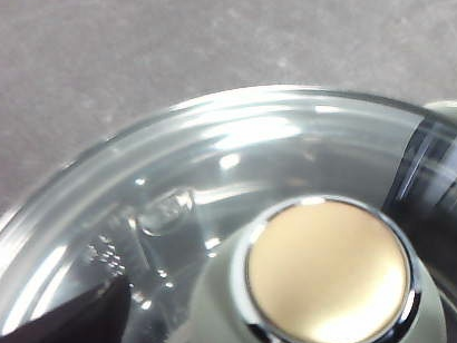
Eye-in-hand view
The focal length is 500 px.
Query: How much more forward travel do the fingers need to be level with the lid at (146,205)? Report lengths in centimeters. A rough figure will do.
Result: 9 centimeters
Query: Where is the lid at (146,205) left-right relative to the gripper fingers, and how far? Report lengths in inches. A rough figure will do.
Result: left by 3 inches
